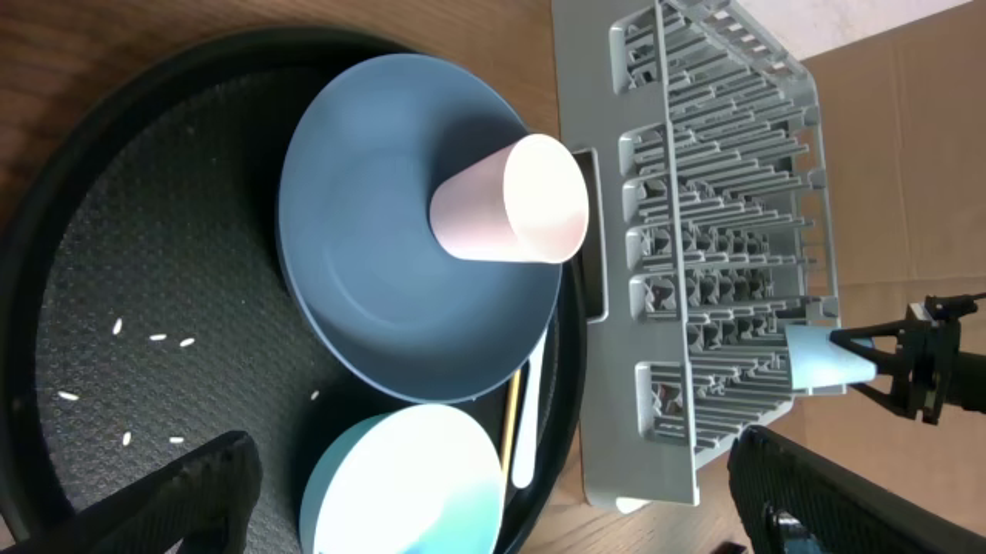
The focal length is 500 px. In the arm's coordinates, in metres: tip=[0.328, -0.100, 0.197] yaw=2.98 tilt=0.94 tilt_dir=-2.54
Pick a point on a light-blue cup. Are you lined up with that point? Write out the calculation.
Light-blue cup: at (405, 482)
Spot straight below the gripper: (196, 385)
Offset right in the image ≈ 0.117 m
Offset up in the image ≈ -0.064 m
Image right, in the arm's axes = (cos(yaw), sin(yaw)) = (cos(2.98), sin(2.98)) = (-0.987, 0.161)
Image up, in the arm's axes = (-sin(yaw), cos(yaw)) = (-0.161, -0.987)
Move = offset right * image right + offset up * image up = 0.117 * (-0.987, 0.161) + (-0.064) * (-0.161, -0.987) = (-0.105, 0.082) m
New position = tip + move = (0.328, -0.100) + (-0.105, 0.082) = (0.223, -0.018) m
Length of the move = sqrt((-0.105)^2 + 0.082^2) = 0.133 m
Lined up (within 0.02 m)? 0.133 >= 0.02, so no
